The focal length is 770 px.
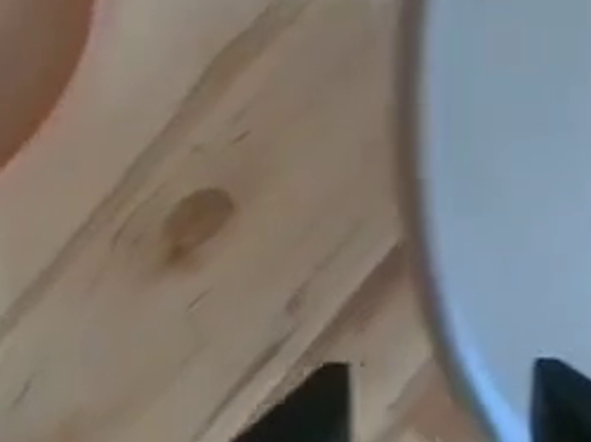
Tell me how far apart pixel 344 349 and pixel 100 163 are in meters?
0.117

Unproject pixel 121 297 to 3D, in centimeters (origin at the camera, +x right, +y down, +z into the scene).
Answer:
(-6.2, 2.8, 28.2)

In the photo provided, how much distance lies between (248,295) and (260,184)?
42 mm

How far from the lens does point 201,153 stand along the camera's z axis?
0.285 meters

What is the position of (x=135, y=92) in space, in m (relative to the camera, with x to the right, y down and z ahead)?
(-0.055, -0.045, 0.278)

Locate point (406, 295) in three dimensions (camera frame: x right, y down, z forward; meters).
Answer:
(0.046, 0.030, 0.309)

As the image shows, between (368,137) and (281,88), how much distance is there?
0.128 feet

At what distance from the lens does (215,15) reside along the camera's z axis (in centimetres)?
28.3

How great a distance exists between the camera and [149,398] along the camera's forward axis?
28.8 centimetres

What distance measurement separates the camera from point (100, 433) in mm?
284

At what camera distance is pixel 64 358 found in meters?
0.279

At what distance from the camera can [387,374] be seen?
12.22 inches

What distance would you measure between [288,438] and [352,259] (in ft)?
0.741

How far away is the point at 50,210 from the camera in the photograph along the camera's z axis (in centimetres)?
27.4

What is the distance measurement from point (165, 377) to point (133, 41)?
4.79 inches

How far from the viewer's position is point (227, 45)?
0.932ft

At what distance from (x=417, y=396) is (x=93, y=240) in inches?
5.67

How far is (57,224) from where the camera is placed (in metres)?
0.275
